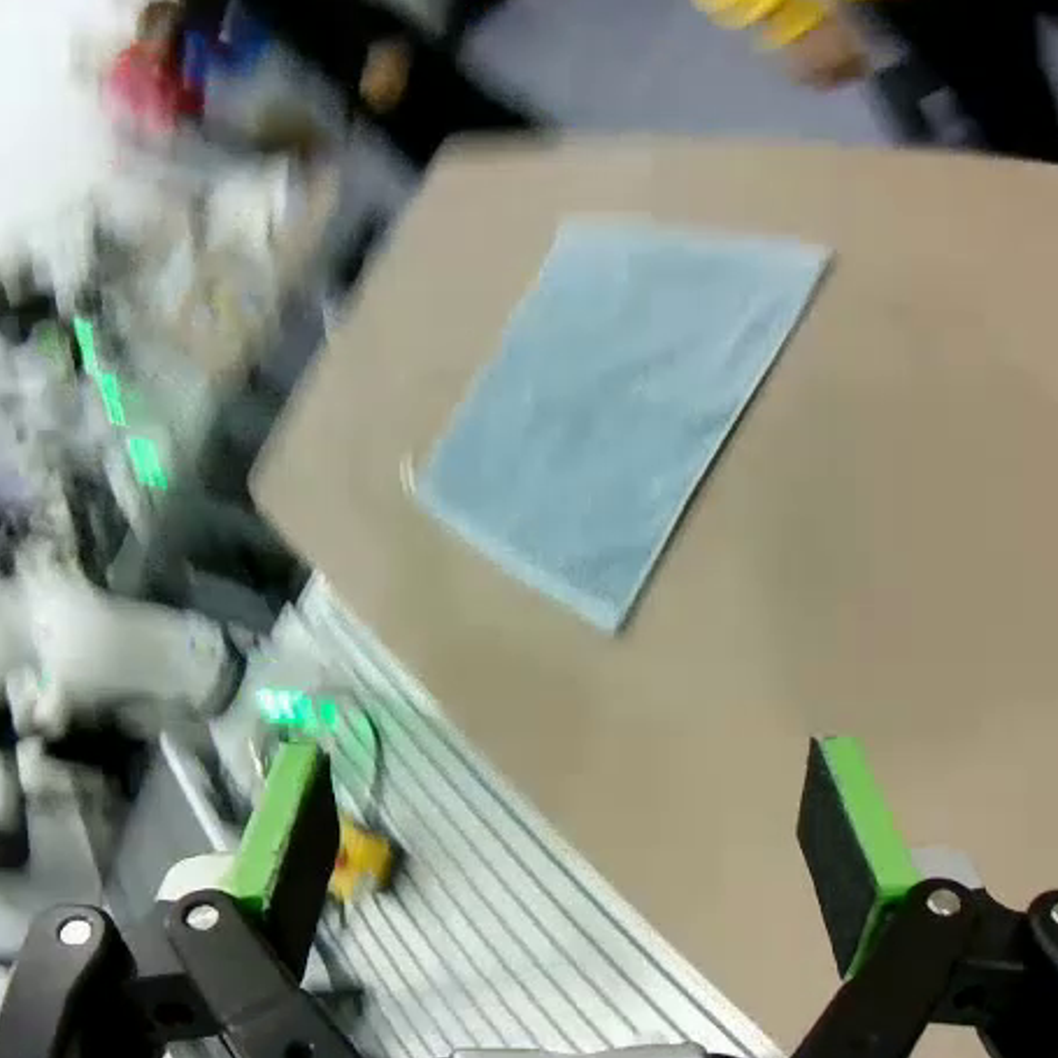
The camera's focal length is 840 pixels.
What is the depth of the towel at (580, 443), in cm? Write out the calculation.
Real span ≈ 34.7 cm
Edge pixels: (506, 571), (704, 232)
Span in the image = √((704 − 506)² + (571 − 232)²) = 393 px
Distance = focal length × real span / span in the image = 840 × 34.7 / 393 = 74.2 cm
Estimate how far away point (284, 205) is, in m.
2.033
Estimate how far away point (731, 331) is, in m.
0.645
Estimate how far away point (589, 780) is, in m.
0.588
